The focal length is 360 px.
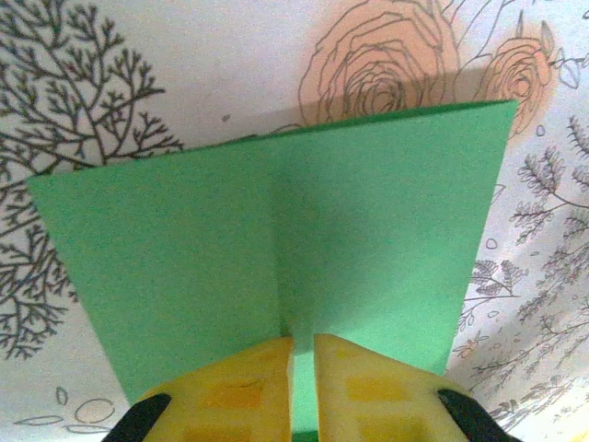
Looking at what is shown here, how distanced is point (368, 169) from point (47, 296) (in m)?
0.065

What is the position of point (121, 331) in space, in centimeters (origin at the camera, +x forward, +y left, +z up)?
(7.0, 3.5, -2.2)

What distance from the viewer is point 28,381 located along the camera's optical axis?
0.222ft

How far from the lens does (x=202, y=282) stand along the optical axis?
71 mm

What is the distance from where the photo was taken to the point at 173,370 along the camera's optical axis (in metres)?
0.080

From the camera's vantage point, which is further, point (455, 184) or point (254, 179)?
point (455, 184)

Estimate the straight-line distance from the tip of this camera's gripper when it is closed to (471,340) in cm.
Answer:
8.1

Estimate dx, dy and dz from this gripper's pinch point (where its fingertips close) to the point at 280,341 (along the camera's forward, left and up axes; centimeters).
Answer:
(-0.8, 0.6, 0.6)

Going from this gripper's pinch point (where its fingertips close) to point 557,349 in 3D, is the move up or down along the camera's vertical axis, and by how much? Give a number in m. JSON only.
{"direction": "down", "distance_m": 0.032}

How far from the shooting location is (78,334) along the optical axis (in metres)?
0.068

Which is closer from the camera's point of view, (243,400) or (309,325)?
(243,400)

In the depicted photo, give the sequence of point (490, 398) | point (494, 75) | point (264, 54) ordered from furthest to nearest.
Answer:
point (490, 398) > point (494, 75) > point (264, 54)

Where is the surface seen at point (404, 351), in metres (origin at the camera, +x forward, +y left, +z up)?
(0.112, -0.034, -0.041)

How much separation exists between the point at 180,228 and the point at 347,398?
0.042 metres

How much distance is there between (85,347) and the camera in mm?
70

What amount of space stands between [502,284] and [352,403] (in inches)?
3.79

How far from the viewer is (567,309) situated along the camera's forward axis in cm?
16.9

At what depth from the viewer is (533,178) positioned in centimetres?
11.2

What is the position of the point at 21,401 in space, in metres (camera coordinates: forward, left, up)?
(0.069, 0.053, -0.035)

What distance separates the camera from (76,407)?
0.075 metres

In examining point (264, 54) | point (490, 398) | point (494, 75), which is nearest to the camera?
point (264, 54)

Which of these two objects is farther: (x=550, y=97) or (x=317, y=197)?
(x=550, y=97)

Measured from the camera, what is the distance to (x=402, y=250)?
0.090 m

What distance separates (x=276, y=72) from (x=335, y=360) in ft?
0.192

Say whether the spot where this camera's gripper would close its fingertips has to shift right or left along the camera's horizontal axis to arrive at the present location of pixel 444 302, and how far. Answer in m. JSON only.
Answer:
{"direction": "right", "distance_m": 0.043}

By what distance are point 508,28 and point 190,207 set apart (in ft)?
0.270

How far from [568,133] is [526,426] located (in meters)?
0.195
